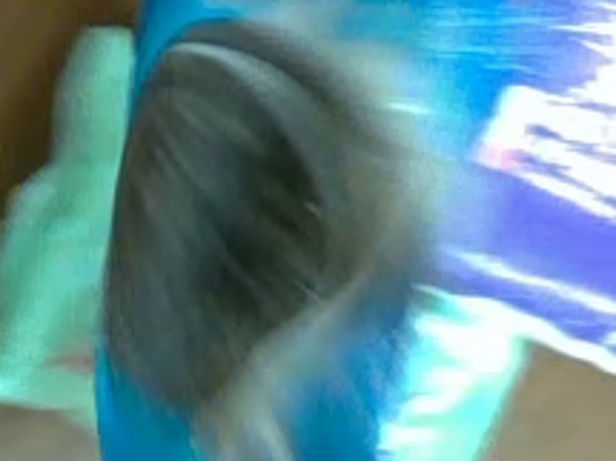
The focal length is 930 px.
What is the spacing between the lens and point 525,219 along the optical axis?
18.5 centimetres

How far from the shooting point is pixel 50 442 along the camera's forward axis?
0.222m

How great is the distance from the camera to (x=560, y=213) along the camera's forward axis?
0.186m

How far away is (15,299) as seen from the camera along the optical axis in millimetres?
210

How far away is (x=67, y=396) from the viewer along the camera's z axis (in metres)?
0.214

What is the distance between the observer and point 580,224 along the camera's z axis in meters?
0.188

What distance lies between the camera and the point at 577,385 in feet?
0.851

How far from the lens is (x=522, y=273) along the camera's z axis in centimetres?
18.8

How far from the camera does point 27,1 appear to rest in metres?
0.209
